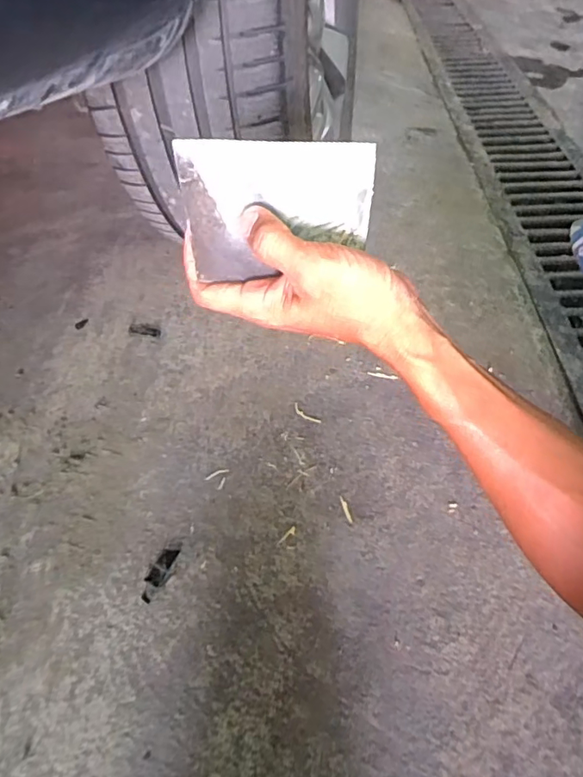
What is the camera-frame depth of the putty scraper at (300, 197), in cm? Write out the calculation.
Edges: (182, 202), (372, 202)
True size parallel to the image plane ≈ 11.8 cm
Size in pixels = 372 - 182 = 190 px
Focal length ≈ 530 px
Depth = focal length × true size / size in pixels = 530 × 11.8 / 190 = 32.9 cm
